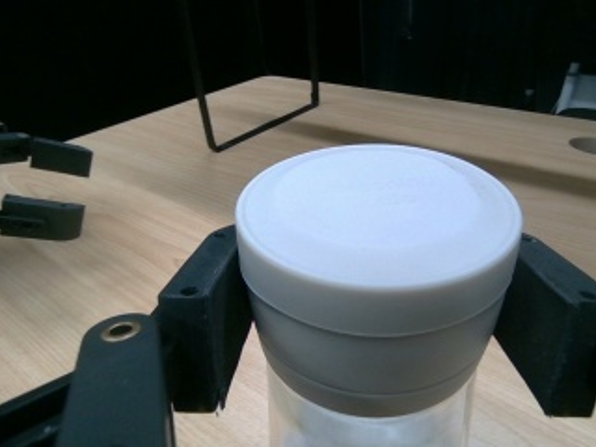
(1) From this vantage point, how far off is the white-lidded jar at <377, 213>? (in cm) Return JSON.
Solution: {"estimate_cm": 7.5}
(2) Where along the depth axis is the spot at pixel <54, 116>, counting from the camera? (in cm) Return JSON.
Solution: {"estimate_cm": 107.1}
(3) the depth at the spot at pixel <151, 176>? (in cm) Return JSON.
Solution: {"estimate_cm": 43.7}
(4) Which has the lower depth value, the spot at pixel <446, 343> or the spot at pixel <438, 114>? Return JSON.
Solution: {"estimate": "spot at pixel <446, 343>"}
